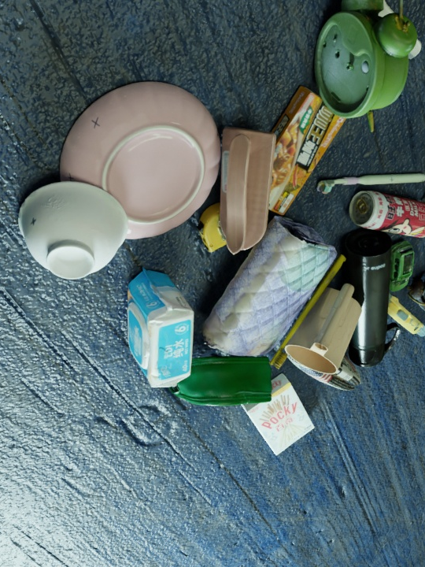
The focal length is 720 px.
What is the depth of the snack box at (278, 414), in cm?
121.3
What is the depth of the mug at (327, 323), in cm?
105.0
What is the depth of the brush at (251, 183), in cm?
85.6
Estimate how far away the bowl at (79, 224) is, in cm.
78.1
